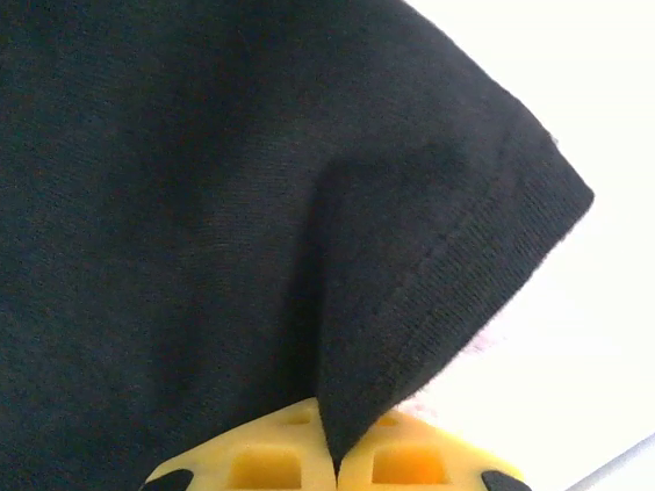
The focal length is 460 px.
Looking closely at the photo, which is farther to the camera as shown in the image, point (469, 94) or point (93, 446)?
point (93, 446)

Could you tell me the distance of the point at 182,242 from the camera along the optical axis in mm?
84

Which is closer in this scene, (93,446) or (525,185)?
(525,185)

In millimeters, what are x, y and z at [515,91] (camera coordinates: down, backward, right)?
(-24, -72, 30)

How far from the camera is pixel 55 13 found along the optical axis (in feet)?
0.247

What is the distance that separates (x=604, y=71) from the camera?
7.0 centimetres

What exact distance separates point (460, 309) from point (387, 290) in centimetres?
1.2

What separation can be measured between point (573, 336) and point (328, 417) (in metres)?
0.050

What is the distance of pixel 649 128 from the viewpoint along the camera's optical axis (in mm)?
73

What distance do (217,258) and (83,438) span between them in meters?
0.051

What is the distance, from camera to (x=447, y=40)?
0.071 metres

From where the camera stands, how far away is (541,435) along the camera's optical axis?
0.097 meters

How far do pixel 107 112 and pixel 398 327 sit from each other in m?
0.062

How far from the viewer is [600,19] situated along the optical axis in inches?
2.64

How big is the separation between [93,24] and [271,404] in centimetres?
7.7

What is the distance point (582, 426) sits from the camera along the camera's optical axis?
0.317 feet

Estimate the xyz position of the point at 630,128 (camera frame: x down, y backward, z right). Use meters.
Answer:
(-0.019, -0.073, 0.049)

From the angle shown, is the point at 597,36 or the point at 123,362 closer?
the point at 597,36

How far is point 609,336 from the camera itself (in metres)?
0.088

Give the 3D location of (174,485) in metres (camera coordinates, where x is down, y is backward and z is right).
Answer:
(0.032, -0.060, -0.020)

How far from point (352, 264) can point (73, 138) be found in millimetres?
54
